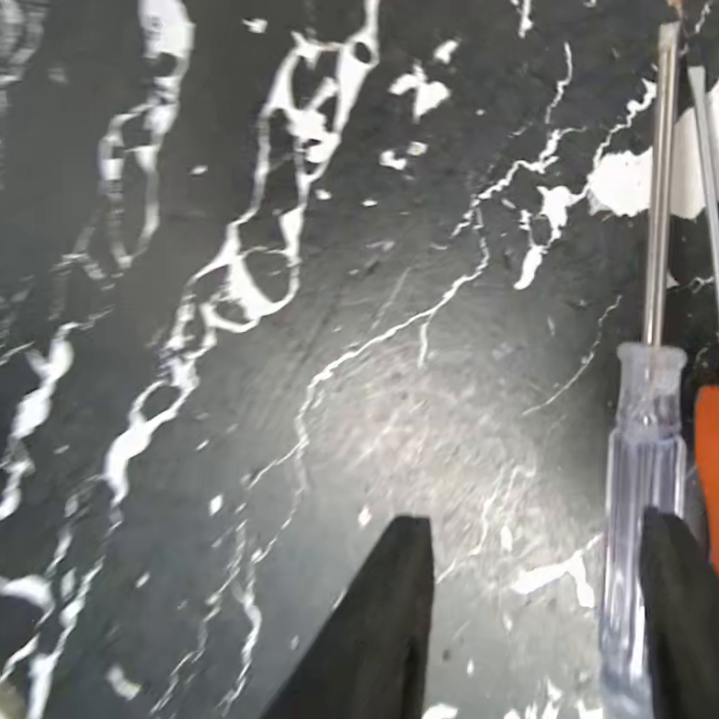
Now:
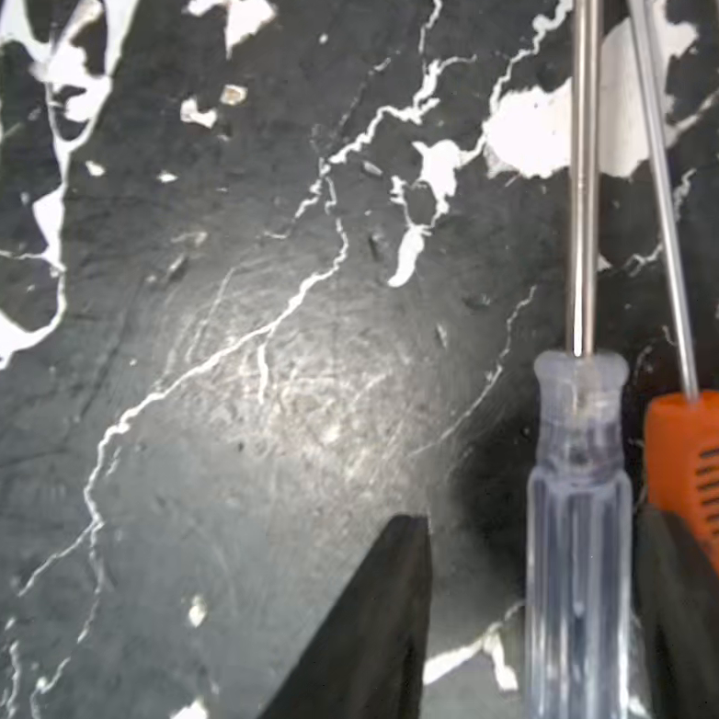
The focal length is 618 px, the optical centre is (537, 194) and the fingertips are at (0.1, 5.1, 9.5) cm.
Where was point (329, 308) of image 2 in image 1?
[472, 301]
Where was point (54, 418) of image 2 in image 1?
[282, 365]
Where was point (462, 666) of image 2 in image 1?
[553, 582]
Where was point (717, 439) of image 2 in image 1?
out of view
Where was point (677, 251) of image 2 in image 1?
out of view
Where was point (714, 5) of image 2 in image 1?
out of view
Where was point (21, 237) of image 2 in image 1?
[272, 238]
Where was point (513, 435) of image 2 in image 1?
[601, 405]
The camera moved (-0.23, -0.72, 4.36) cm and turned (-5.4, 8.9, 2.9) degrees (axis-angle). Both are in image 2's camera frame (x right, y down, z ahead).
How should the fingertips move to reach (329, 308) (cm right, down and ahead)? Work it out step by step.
In image 1: (472, 301)
Lens distortion: small
Corrected for the turn = (472, 301) rotated by (5.4, -8.9, -2.9) degrees = (378, 250)
Parallax in y = 250 - 308 = -58 px
Pixels from centre = 250 - 194 = 56 px
Depth = (focal length · move down - pixels from centre · move ahead) / parallax = (618 · (-0.72) - 56 · 4.36) / (-58) = (-444.96 - 244.16) / (-58) = -689.12 / (-58) = 11.9 cm
Right of the camera ≈ -4.0 cm
Down from the camera ≈ 2.0 cm
Offset = (right, down, depth) - fingertips = (-4.0, 2.0, 11.9) - (0.1, 5.1, 9.5) = (-4.1, -3.1, 2.4) cm
Between the fingers? no
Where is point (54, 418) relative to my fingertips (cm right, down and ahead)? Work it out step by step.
In image 1: (282, 365)
Lens distortion: small
Corrected for the turn = (282, 365) rotated by (5.4, -8.9, -2.9) degrees = (177, 330)
Parallax in x = 177 - 54 = 123 px
Pixels from centre = 177 - 537 = -360 px
Depth = (focal length · move right - pixels from centre · move ahead) / parallax = (618 · (-0.23) - (-360) · 4.36) / 123 = (-142.14 - (-1569.6)) / 123 = 1427.46 / 123 = 11.6 cm
Right of the camera ≈ -9.1 cm
Down from the camera ≈ 3.9 cm
Offset = (right, down, depth) - fingertips = (-9.1, 3.9, 11.6) - (0.1, 5.1, 9.5) = (-9.2, -1.2, 2.1) cm
Between the fingers? no
